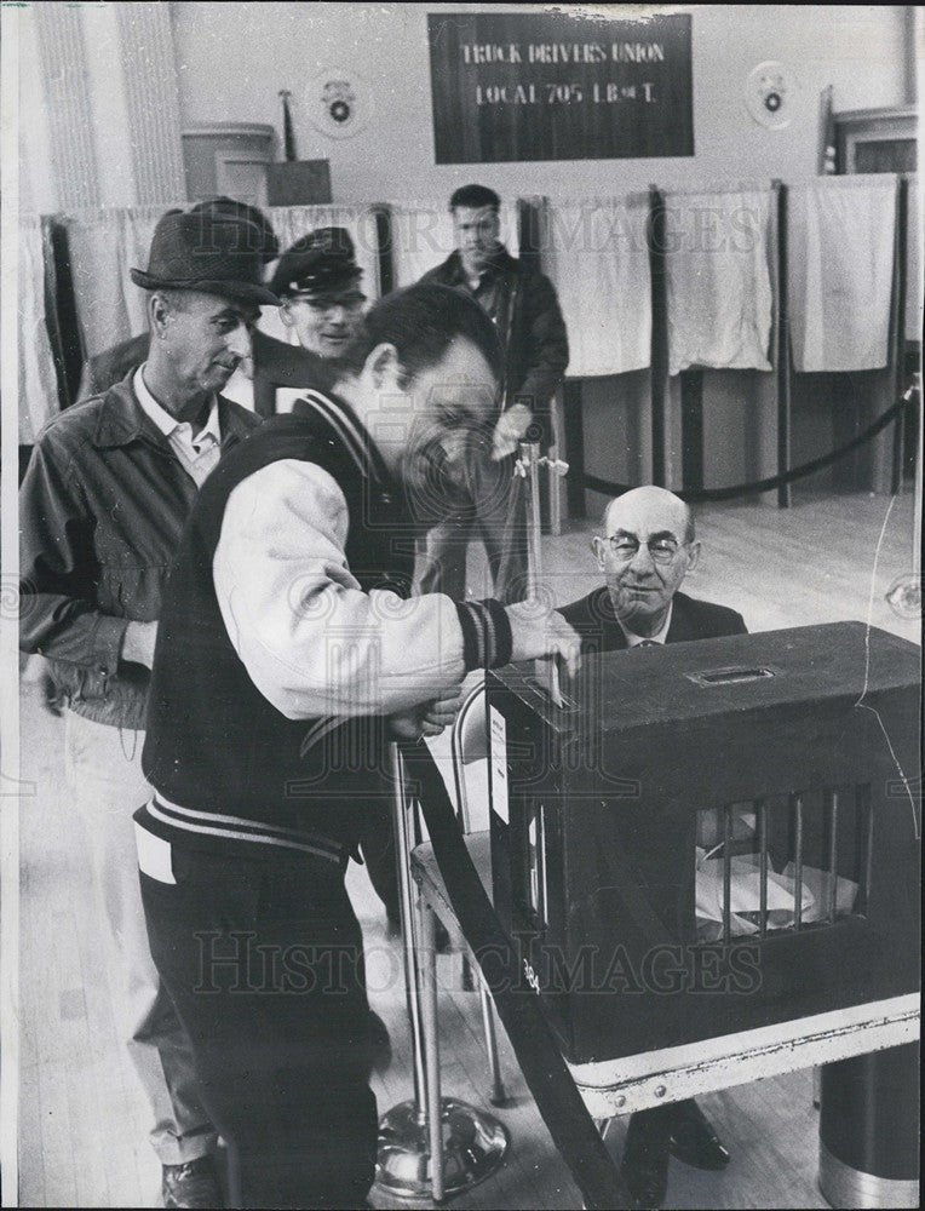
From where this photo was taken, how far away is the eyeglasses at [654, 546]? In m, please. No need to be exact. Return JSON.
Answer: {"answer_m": 3.1}
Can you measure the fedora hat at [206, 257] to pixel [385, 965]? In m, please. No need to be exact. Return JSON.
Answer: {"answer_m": 1.2}
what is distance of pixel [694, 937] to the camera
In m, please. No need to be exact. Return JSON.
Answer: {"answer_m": 3.1}
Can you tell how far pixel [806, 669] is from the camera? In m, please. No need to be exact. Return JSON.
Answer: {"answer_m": 3.1}
